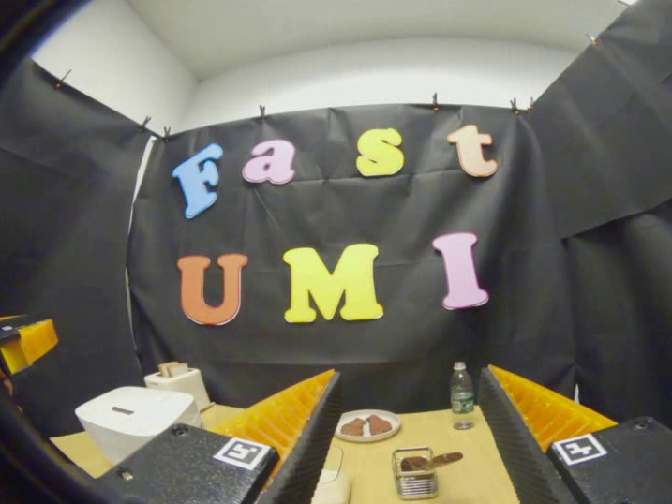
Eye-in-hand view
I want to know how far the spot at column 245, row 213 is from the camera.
119.4cm
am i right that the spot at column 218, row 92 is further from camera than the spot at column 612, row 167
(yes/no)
yes
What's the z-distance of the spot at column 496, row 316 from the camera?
93.6cm
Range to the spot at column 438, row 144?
121.2cm
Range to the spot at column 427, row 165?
118.2cm
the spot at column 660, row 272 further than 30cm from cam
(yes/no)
yes
